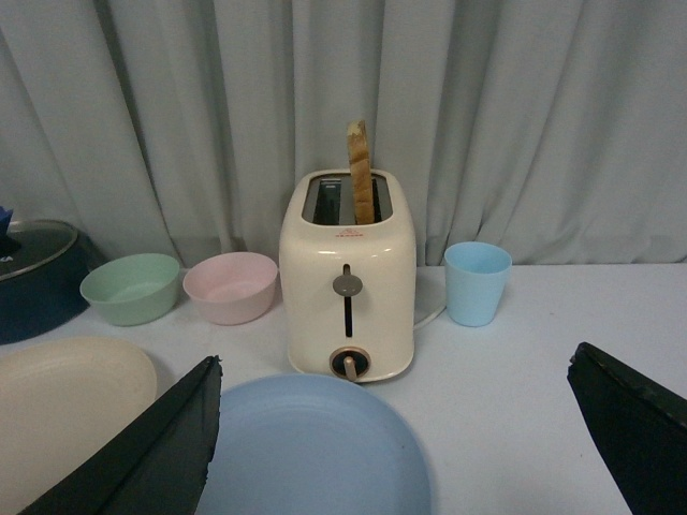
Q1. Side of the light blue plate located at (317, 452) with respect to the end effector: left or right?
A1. left

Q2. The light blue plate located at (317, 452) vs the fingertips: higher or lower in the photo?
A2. lower

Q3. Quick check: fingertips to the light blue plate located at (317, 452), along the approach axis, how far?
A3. roughly 15.8 centimeters

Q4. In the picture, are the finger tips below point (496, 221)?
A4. yes

